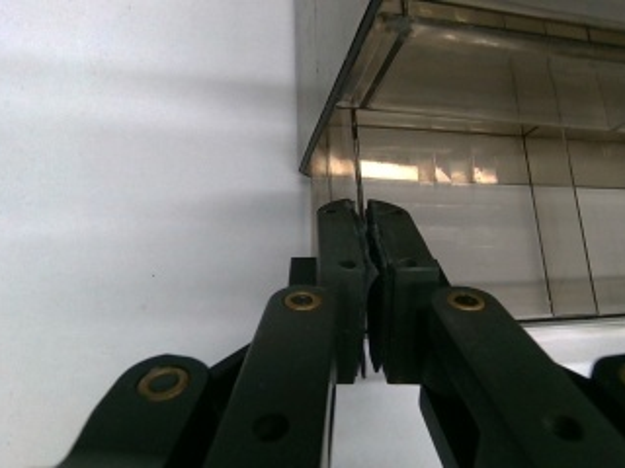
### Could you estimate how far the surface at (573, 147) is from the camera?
Depth: 16 centimeters.

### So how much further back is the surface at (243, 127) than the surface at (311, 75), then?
3 centimeters.

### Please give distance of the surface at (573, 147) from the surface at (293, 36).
My estimate is 11 centimeters.

